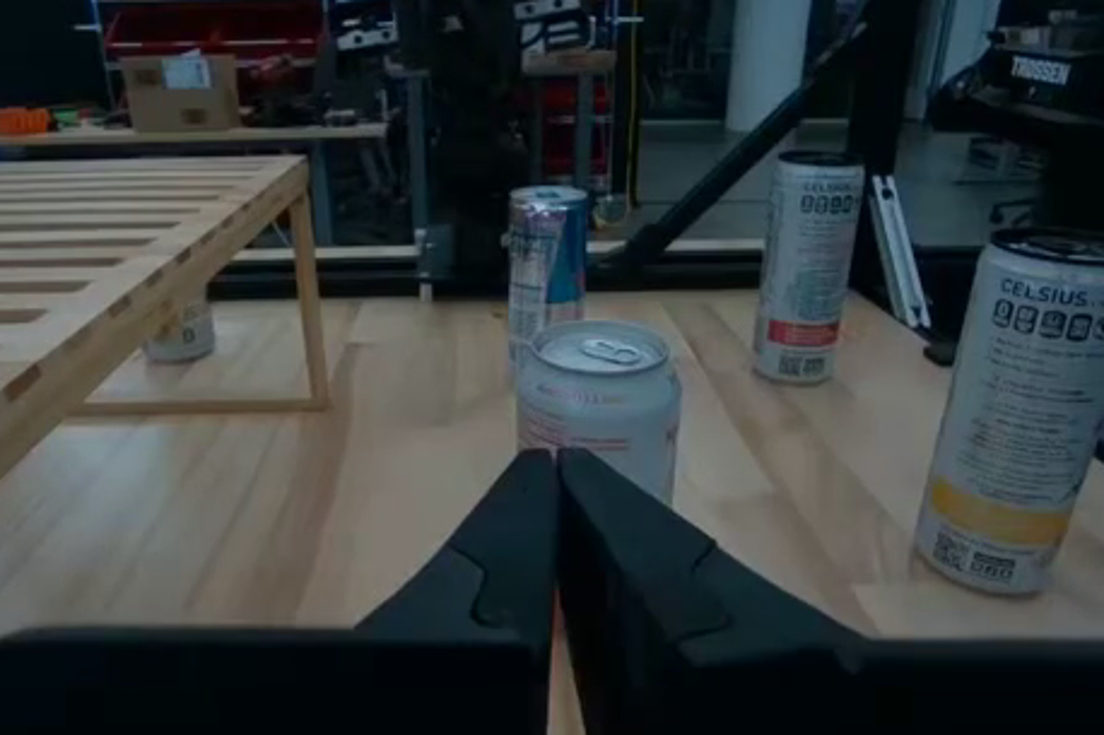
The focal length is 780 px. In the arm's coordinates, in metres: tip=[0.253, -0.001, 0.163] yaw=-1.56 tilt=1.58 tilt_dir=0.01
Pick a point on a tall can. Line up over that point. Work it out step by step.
Tall can: at (1059, 287)
Spot straight below the gripper: below the picture
Offset right in the picture: about 0.203 m
Offset up in the picture: about 0.190 m
Picture right, in the arm's axes = (cos(yaw), sin(yaw)) = (cos(-1.56), sin(-1.56)) = (0.011, -1.000)
Picture up, in the arm's axes = (-sin(yaw), cos(yaw)) = (1.000, 0.011)
Move = offset right * picture right + offset up * picture up = 0.203 * (0.011, -1.000) + 0.190 * (1.000, 0.011) = (0.192, -0.201) m
Target = tip + move = (0.253, -0.001) + (0.192, -0.201) = (0.445, -0.202) m
Length of the move = sqrt(0.192^2 + (-0.201)^2) = 0.278 m
Already lined up (within 0.02 m)? 0.278 >= 0.02, so no
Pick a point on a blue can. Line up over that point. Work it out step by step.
Blue can: at (550, 208)
Spot straight below the gripper: below the picture
Offset right in the picture: about 0.021 m
Offset up in the picture: about 0.389 m
Picture right, in the arm's axes = (cos(yaw), sin(yaw)) = (cos(-1.56), sin(-1.56)) = (0.011, -1.000)
Picture up, in the arm's axes = (-sin(yaw), cos(yaw)) = (1.000, 0.011)
Move = offset right * picture right + offset up * picture up = 0.021 * (0.011, -1.000) + 0.389 * (1.000, 0.011) = (0.389, -0.017) m
Target = tip + move = (0.253, -0.001) + (0.389, -0.017) = (0.642, -0.018) m
Length of the move = sqrt(0.389^2 + (-0.017)^2) = 0.389 m
Already lined up (within 0.02 m)? 0.389 >= 0.02, so no
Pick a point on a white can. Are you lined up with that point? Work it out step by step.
White can: at (599, 389)
Spot straight below the gripper: below the picture
Offset right in the picture: about 0.026 m
Offset up in the picture: about 0.168 m
Picture right, in the arm's axes = (cos(yaw), sin(yaw)) = (cos(-1.56), sin(-1.56)) = (0.011, -1.000)
Picture up, in the arm's axes = (-sin(yaw), cos(yaw)) = (1.000, 0.011)
Move = offset right * picture right + offset up * picture up = 0.026 * (0.011, -1.000) + 0.168 * (1.000, 0.011) = (0.168, -0.024) m
Target = tip + move = (0.253, -0.001) + (0.168, -0.024) = (0.421, -0.025) m
Length of the move = sqrt(0.168^2 + (-0.024)^2) = 0.170 m
Lined up (within 0.02 m)? 0.170 >= 0.02, so no
